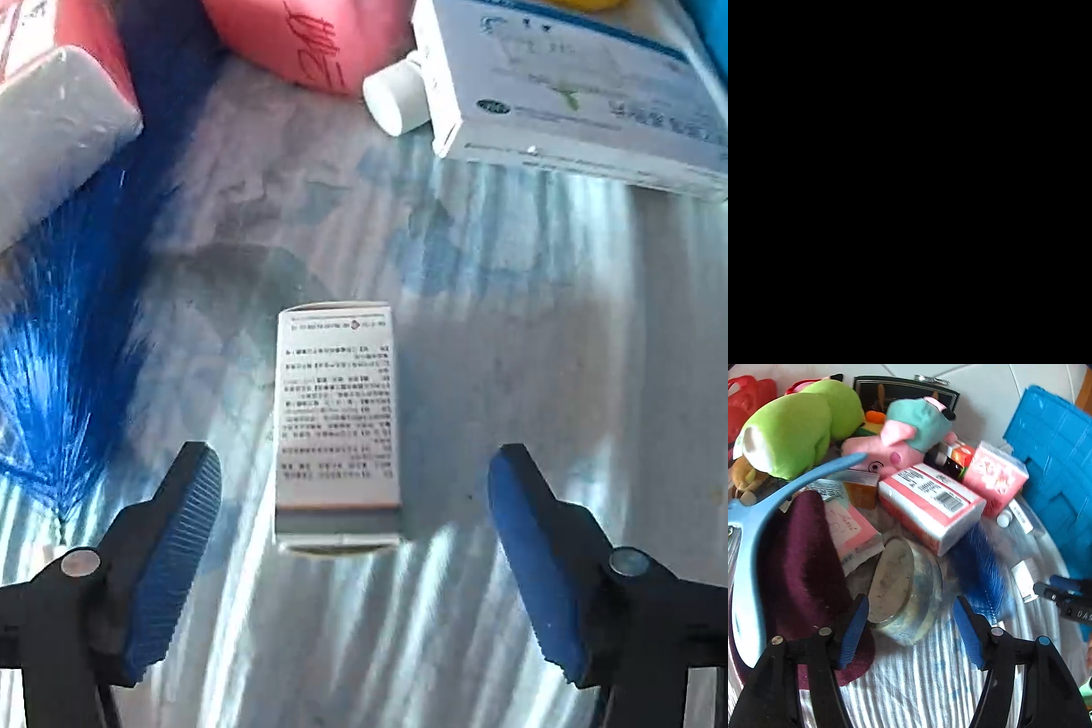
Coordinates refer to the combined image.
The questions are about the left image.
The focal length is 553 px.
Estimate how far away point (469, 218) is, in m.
0.178
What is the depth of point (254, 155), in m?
0.200
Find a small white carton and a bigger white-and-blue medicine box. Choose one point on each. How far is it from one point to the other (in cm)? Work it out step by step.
Small white carton: at (337, 428), depth ≈ 12.4 cm
Bigger white-and-blue medicine box: at (581, 102), depth ≈ 15.0 cm
Offset across the image ≈ 11.6 cm
Depth offset = 15.0 − 12.4 = 2.6 cm
Straight-line distance = √(offset across the image² + depth offset²) = √(11.6² + 2.6²) = 11.9 cm
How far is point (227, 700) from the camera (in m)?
0.124
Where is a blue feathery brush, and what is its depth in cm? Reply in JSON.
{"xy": [71, 343], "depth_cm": 14.6}
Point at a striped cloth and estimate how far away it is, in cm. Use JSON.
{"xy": [277, 727], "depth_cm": 11.9}
